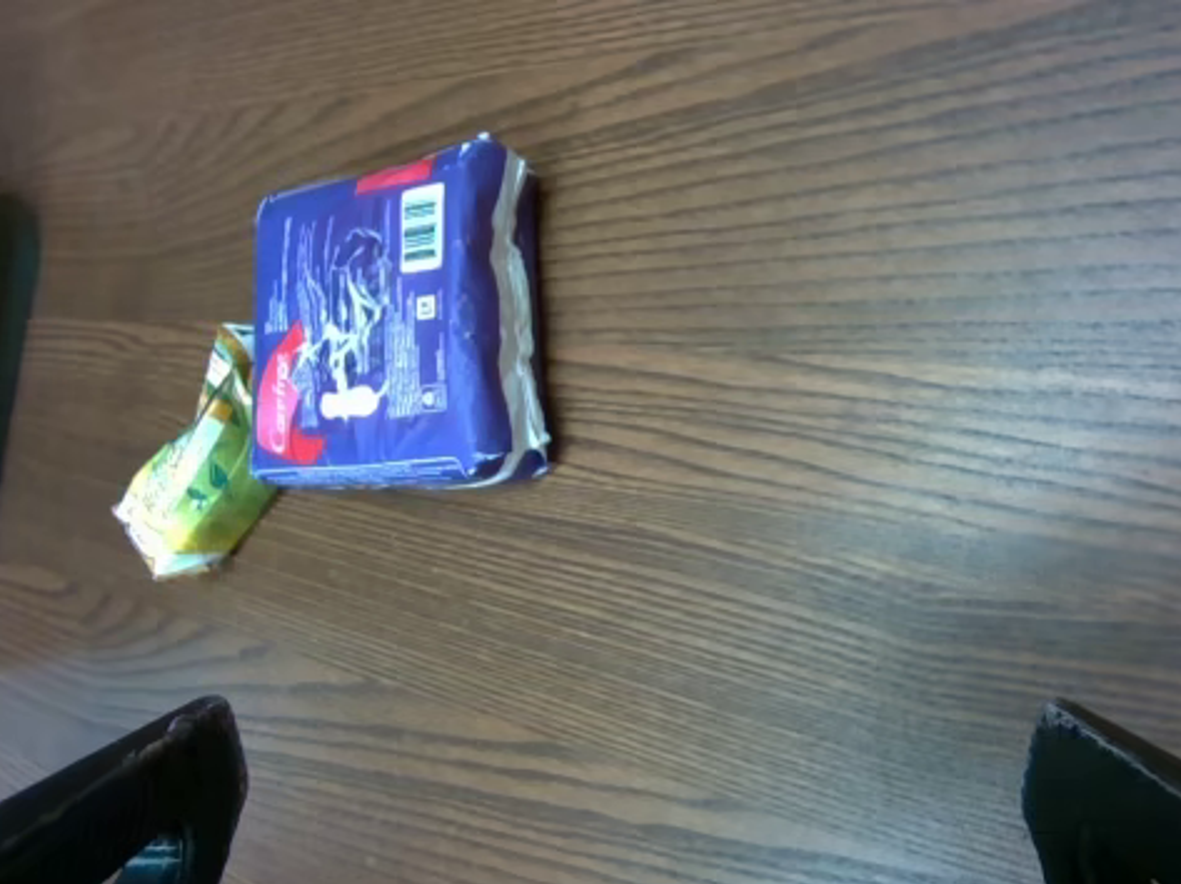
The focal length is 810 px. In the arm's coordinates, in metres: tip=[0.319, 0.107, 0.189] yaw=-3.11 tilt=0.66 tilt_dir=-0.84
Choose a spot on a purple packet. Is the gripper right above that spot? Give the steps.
Purple packet: pixel (395, 250)
Where the gripper would land: (894, 582)
Error right in the picture: about -0.172 m
Error up in the picture: about 0.121 m
Picture right, in the arm's axes = (cos(yaw), sin(yaw)) = (cos(-3.11), sin(-3.11)) = (-1.000, -0.032)
Picture up, in the arm's axes = (-sin(yaw), cos(yaw)) = (0.032, -1.000)
Move = error right * picture right + error up * picture up = -0.172 * (-1.000, -0.032) + 0.121 * (0.032, -1.000) = (0.176, -0.115) m
Goal = tip + move = (0.319, 0.107) + (0.176, -0.115) = (0.495, -0.008) m
Length of the move = sqrt(0.176^2 + (-0.115)^2) = 0.210 m
Lined up (within 0.02 m)? 0.210 >= 0.02, so no
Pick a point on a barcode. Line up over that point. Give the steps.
Barcode: pixel (423, 198)
Where the gripper would land: (894, 582)
Error right in the picture: about -0.161 m
Error up in the picture: about 0.140 m
Picture right, in the arm's axes = (cos(yaw), sin(yaw)) = (cos(-3.11), sin(-3.11)) = (-1.000, -0.032)
Picture up, in the arm's axes = (-sin(yaw), cos(yaw)) = (0.032, -1.000)
Move = error right * picture right + error up * picture up = -0.161 * (-1.000, -0.032) + 0.140 * (0.032, -1.000) = (0.165, -0.135) m
Goal = tip + move = (0.319, 0.107) + (0.165, -0.135) = (0.484, -0.028) m
Length of the move = sqrt(0.165^2 + (-0.135)^2) = 0.213 m
Lined up already (within 0.02 m)? 0.213 >= 0.02, so no
